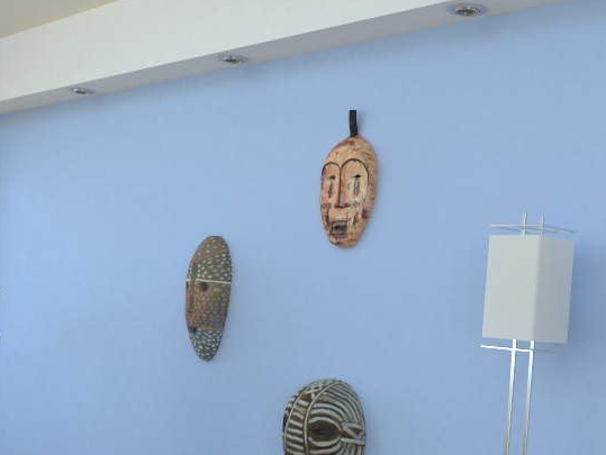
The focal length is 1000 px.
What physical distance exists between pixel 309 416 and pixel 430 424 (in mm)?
445

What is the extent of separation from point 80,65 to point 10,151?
1.13 meters

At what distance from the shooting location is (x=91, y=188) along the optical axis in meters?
5.09

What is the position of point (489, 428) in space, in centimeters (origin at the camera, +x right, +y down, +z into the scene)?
(60, 64, 316)

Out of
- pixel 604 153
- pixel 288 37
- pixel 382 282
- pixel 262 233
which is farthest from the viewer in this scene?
pixel 262 233

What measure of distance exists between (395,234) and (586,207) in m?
0.76

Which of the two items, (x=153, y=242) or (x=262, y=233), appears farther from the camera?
(x=153, y=242)

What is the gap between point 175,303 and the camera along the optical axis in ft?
14.6

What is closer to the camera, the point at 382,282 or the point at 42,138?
the point at 382,282

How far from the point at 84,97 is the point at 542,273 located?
122 inches

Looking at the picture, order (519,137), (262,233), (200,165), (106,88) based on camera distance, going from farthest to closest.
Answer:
(106,88) > (200,165) > (262,233) > (519,137)

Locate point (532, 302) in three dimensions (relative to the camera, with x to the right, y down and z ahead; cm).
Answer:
(64, 21, 281)

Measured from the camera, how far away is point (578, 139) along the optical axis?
3056 mm

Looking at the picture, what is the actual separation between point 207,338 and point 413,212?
1162 mm

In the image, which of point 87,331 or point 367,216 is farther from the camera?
point 87,331

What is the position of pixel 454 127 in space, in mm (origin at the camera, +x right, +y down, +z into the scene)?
(511, -335, 3409)

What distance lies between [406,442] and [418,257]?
0.64 metres

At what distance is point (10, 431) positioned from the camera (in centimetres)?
546

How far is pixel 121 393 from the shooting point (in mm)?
4696

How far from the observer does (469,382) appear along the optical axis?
3.24m

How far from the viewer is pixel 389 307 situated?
353 centimetres

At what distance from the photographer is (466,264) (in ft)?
10.8

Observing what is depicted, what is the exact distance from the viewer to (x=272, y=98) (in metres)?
4.12
